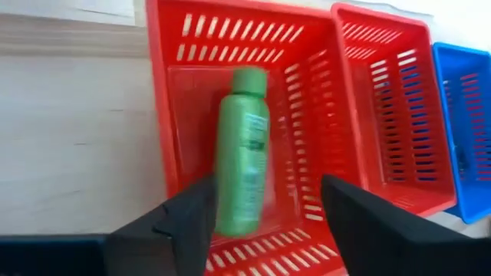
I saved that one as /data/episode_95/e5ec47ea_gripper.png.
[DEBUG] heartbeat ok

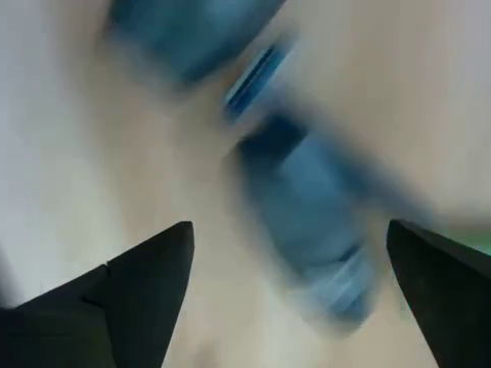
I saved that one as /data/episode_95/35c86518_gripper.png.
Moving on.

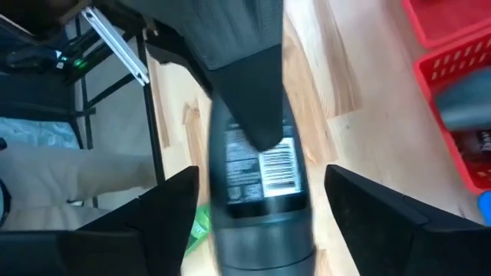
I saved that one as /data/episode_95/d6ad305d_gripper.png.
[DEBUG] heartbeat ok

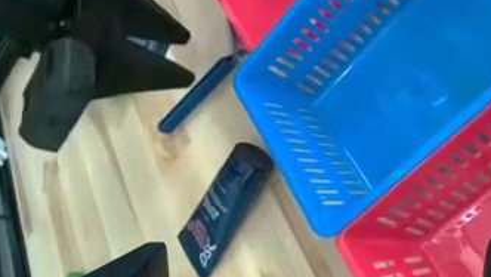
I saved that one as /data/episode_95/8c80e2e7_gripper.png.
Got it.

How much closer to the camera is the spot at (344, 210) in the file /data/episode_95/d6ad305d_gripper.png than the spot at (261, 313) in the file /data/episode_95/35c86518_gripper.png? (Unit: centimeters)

9.4

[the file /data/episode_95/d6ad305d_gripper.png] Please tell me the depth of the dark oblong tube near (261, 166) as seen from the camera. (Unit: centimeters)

9.4

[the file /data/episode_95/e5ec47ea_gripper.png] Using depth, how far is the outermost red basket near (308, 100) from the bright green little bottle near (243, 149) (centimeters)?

6.8

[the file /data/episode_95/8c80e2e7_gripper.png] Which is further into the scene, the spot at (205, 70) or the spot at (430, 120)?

spot at (205, 70)

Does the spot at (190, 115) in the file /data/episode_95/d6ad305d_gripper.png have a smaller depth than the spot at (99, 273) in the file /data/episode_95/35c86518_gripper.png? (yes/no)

No.

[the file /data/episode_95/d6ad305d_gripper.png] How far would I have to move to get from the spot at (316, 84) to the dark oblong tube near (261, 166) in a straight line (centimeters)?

23.2

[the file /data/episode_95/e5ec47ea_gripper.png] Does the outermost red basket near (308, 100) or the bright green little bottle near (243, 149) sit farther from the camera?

outermost red basket

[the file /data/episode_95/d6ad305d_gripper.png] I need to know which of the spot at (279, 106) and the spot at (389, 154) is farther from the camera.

spot at (389, 154)

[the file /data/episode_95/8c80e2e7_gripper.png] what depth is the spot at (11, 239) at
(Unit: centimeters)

264.5

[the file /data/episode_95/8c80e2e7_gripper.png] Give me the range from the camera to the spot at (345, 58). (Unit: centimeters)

28.6

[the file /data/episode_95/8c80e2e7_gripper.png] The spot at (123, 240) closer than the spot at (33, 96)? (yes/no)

No.

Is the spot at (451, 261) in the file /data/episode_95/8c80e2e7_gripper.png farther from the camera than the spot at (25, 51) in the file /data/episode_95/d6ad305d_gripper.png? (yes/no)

No.

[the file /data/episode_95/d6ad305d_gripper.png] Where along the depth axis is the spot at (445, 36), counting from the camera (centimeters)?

23.6

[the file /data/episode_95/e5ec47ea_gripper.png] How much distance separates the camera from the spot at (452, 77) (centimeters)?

28.2

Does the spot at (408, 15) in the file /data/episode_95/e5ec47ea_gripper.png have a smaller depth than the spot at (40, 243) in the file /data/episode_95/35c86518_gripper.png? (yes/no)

No.

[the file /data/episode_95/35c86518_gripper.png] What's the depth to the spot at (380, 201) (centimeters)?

15.7

